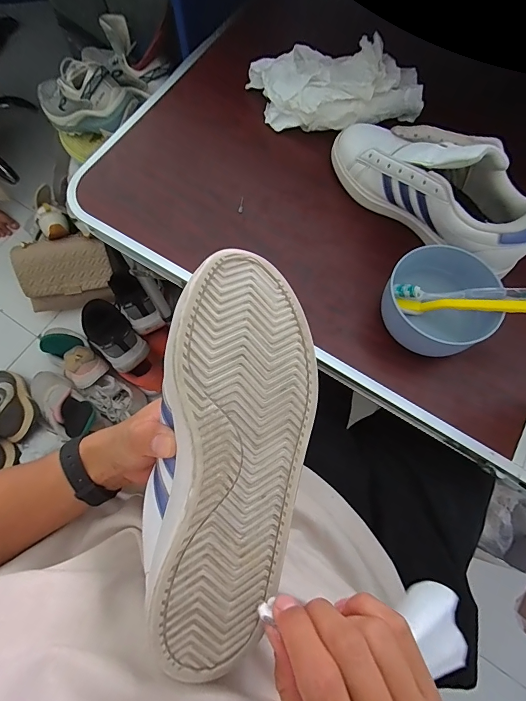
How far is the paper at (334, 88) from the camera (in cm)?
47.7
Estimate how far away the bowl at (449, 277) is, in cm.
38.3
